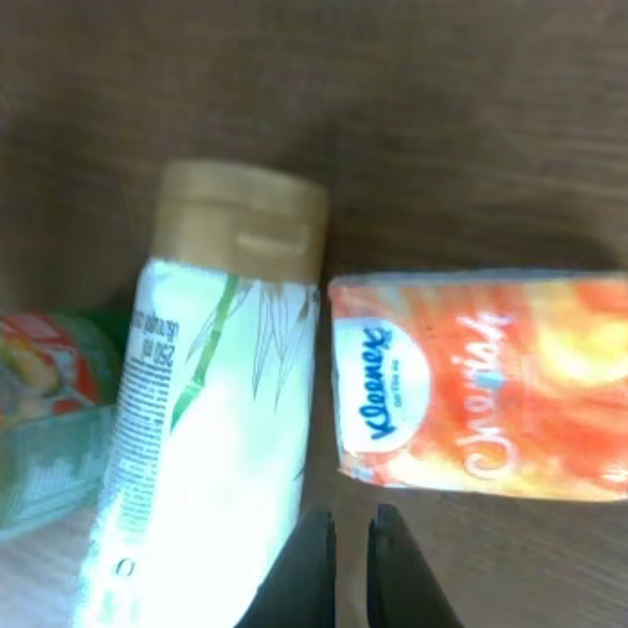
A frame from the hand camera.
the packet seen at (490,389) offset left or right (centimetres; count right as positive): 3.4
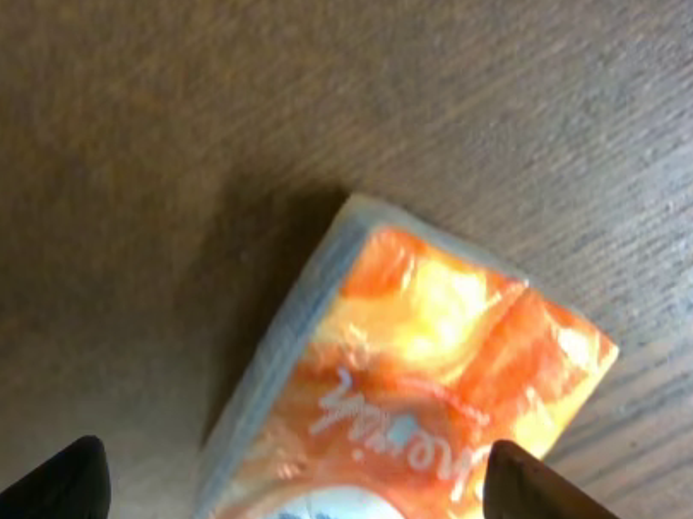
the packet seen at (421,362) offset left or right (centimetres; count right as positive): 2.2
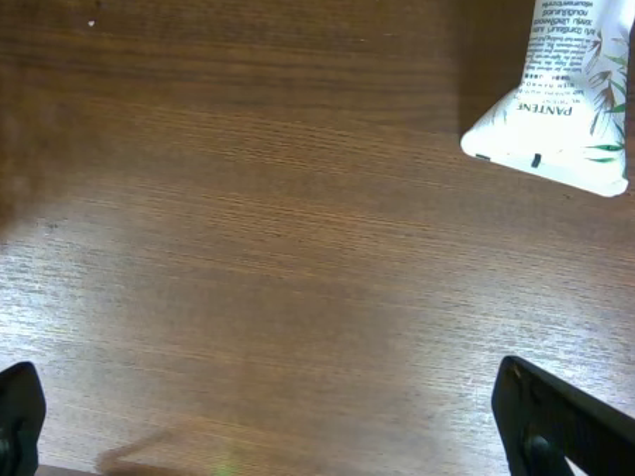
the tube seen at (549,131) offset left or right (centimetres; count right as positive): 12.6
